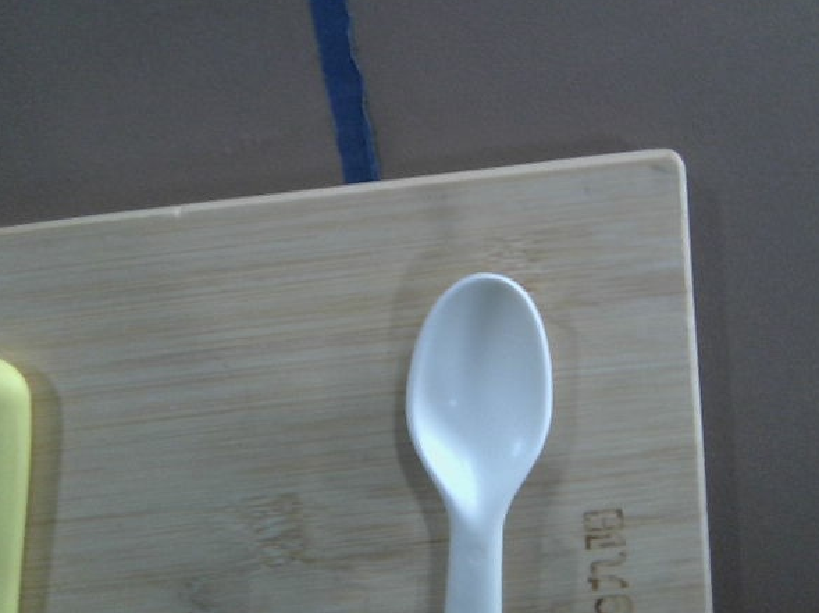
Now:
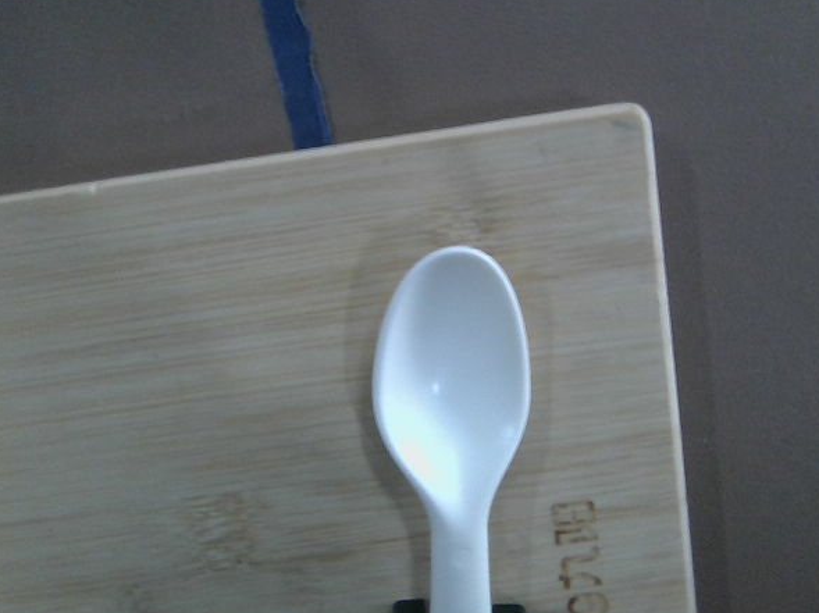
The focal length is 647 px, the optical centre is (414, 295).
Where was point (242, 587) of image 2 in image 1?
[296, 582]
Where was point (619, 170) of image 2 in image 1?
[655, 208]
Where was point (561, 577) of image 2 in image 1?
[589, 579]
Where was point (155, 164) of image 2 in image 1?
[226, 188]
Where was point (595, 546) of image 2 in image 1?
[622, 552]
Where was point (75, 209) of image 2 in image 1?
[158, 228]
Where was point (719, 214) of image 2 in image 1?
[741, 250]
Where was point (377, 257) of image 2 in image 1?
[433, 281]
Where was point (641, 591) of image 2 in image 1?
[663, 593]
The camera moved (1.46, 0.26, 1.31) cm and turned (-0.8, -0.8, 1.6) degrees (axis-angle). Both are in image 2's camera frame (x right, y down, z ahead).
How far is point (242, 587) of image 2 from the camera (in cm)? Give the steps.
In image 1: (296, 582)
Lens distortion: small
Without the rotation = (296, 582) rotated by (0.8, 0.8, -1.6) degrees = (314, 574)
Shift in x = 314 - 242 = 72 px
Pixels from centre = 314 - 414 = -100 px
Depth = (focal length * move right - pixels from centre * move ahead) / shift = (647 * 1.46 - (-100) * 1.31) / 72 = (944.62 - (-131)) / 72 = 1075.62 / 72 = 14.9 cm
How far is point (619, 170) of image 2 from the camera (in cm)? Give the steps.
In image 1: (655, 208)
Lens distortion: small
Without the rotation = (655, 208) rotated by (0.8, 0.8, -1.6) degrees = (663, 191)
Shift in x = 663 - 619 = 44 px
Pixels from centre = 663 - 414 = 249 px
Depth = (focal length * move right - pixels from centre * move ahead) / shift = (647 * 1.46 - 249 * 1.31) / 44 = (944.62 - 326.19) / 44 = 618.43 / 44 = 14.1 cm
